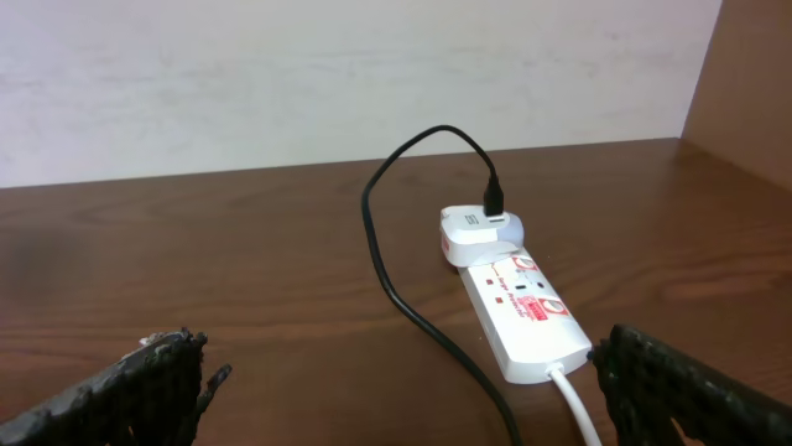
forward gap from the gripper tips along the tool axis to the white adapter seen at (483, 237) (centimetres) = 24
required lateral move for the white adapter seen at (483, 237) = right
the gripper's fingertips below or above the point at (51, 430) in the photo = above
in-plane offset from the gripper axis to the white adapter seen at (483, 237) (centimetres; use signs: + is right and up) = (8, -8)
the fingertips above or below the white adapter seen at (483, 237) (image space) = below
